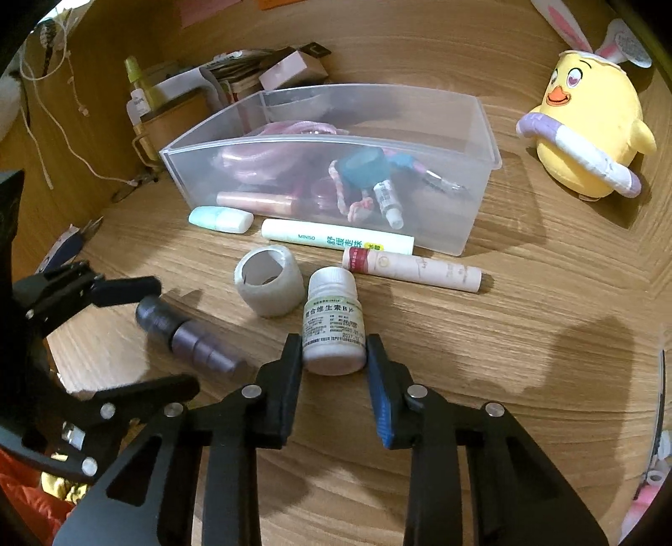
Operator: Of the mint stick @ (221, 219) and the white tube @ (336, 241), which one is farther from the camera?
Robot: The mint stick.
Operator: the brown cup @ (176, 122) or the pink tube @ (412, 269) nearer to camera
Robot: The pink tube.
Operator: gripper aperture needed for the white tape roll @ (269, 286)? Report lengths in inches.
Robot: Around 1.4 in.
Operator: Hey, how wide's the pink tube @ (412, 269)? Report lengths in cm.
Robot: Around 1.6 cm.
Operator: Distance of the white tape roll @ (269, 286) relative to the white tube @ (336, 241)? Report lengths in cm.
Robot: Around 5.7 cm.
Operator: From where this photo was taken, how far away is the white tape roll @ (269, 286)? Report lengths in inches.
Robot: Around 5.2 in.
